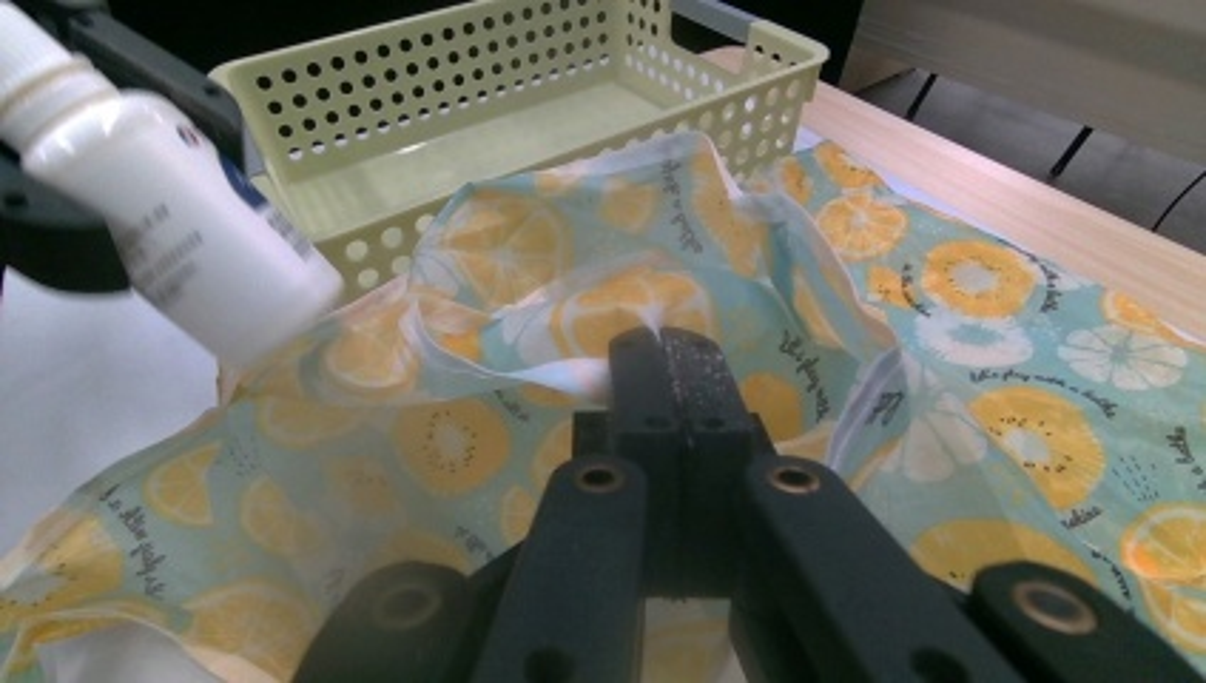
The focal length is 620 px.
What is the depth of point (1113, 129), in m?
1.205
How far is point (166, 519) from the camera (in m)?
0.177
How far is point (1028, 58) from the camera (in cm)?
127.0
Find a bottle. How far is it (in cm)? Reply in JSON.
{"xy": [166, 237], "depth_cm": 11.3}
